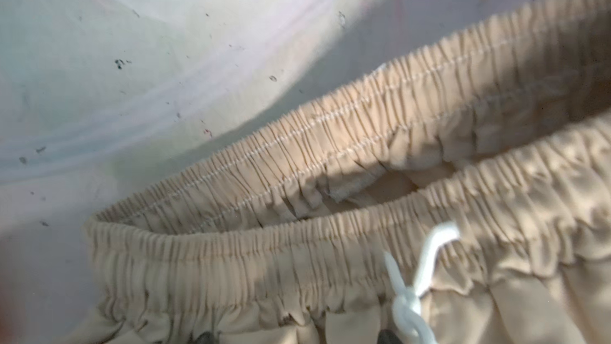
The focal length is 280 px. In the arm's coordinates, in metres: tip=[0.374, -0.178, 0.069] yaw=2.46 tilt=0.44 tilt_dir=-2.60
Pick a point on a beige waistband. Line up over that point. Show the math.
Beige waistband: at (203, 249)
Where the gripper would land: (287, 317)
Error right in the picture ≈ -0.032 m
Error up in the picture ≈ 0.023 m
Picture right, in the arm's axes = (cos(yaw), sin(yaw)) = (cos(2.46), sin(2.46)) = (-0.777, 0.630)
Picture up, in the arm's axes = (-sin(yaw), cos(yaw)) = (-0.630, -0.777)
Move = error right × picture right + error up × picture up = -0.032 × (-0.777, 0.630) + 0.023 × (-0.630, -0.777) = (0.010, -0.038) m
Target = tip + move = (0.374, -0.178) + (0.010, -0.038) = (0.384, -0.216) m
Length of the move = √(0.010² + (-0.038)²) = 0.039 m
Lined up to begin with (within 0.02 m)? 0.039 ≥ 0.02, so no
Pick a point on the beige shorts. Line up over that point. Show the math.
Beige shorts: at (559, 322)
Where the gripper would land: (287, 317)
Error right in the picture ≈ 0.088 m
Error up in the picture ≈ 0.006 m
Picture right, in the arm's axes = (cos(yaw), sin(yaw)) = (cos(2.46), sin(2.46)) = (-0.777, 0.630)
Picture up, in the arm's axes = (-sin(yaw), cos(yaw)) = (-0.630, -0.777)
Move = error right × picture right + error up × picture up = 0.088 × (-0.777, 0.630) + 0.006 × (-0.630, -0.777) = (-0.072, 0.051) m
Target = tip + move = (0.374, -0.178) + (-0.072, 0.051) = (0.302, -0.127) m
Length of the move = √((-0.072)² + 0.051²) = 0.088 m
Lined up to begin with (within 0.02 m)? 0.088 ≥ 0.02, so no
